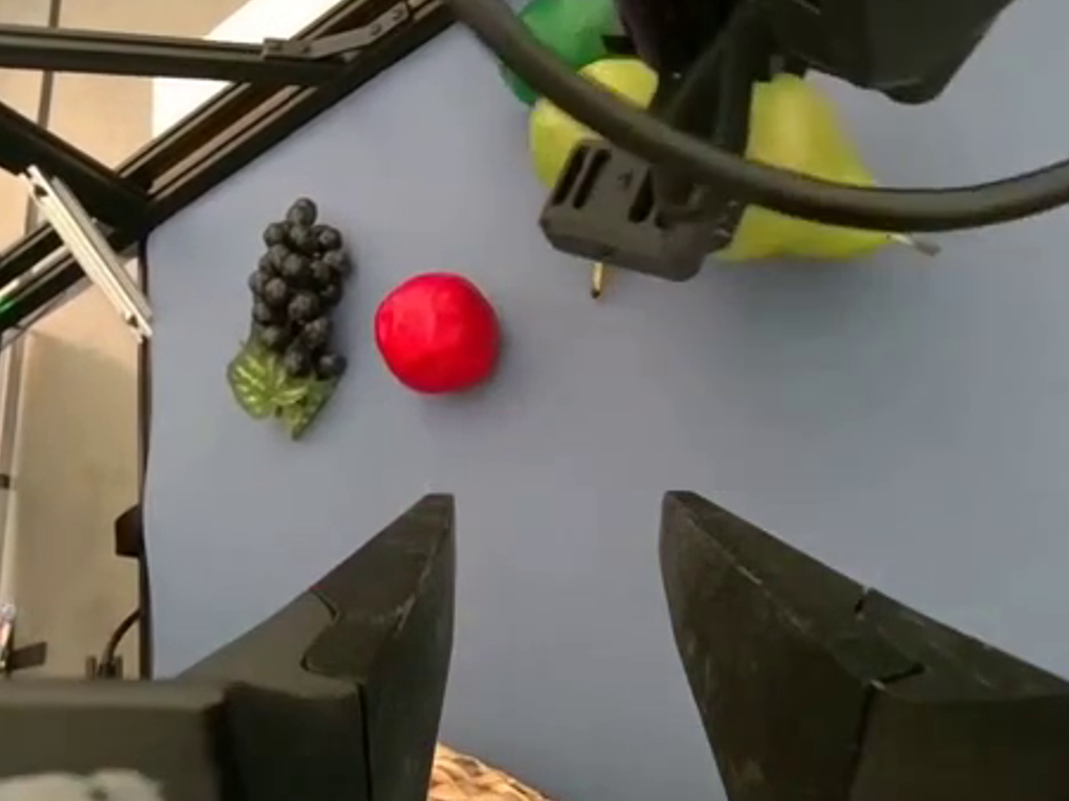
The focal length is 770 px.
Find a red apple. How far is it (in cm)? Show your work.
Location: (434, 318)
Edges: (375, 332), (498, 332)
Size in pixels = 498 − 375 = 123 px
Actual size ≈ 6.6 cm
Depth = focal length × actual size / size in pixels = 770 × 6.6 / 123 = 41.3 cm
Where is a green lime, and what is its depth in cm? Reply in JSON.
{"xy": [570, 20], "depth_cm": 41.1}
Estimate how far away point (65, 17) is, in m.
2.946
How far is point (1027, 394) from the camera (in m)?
0.301
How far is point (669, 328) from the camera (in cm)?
38.8
